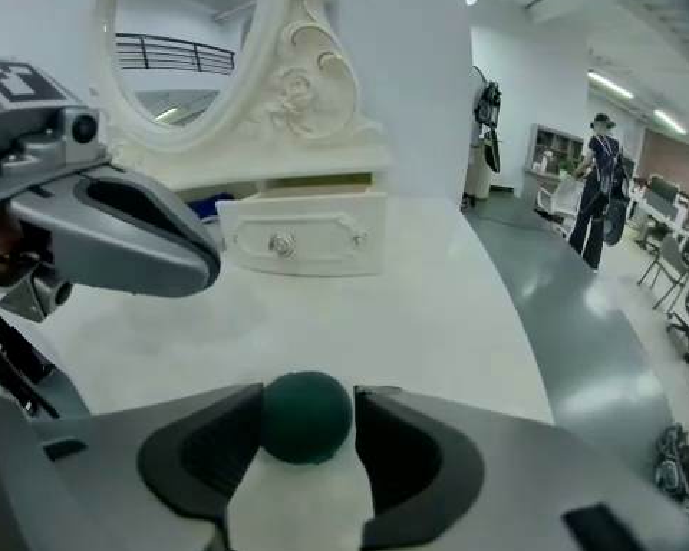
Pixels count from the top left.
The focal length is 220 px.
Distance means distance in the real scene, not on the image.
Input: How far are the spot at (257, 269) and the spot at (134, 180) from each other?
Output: Around 0.147 meters.
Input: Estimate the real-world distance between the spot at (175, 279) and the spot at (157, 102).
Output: Around 0.598 meters.
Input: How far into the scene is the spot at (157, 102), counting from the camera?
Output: Around 0.313 meters.
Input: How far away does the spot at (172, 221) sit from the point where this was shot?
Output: Around 0.089 meters.
